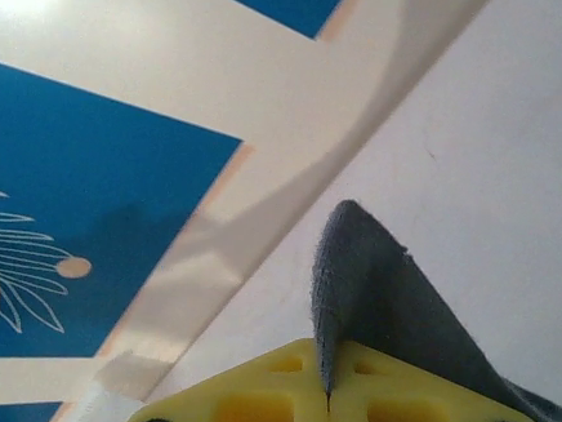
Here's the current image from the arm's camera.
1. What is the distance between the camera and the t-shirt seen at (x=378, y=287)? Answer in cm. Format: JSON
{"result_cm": 10.0}
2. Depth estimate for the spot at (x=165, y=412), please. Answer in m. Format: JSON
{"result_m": 0.068}
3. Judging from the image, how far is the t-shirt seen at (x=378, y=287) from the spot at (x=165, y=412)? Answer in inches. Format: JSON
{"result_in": 1.9}
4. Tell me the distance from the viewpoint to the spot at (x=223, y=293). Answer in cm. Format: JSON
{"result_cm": 70.4}
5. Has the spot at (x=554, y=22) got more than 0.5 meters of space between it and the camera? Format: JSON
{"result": false}
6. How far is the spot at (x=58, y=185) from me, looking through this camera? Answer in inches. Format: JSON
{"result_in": 19.3}
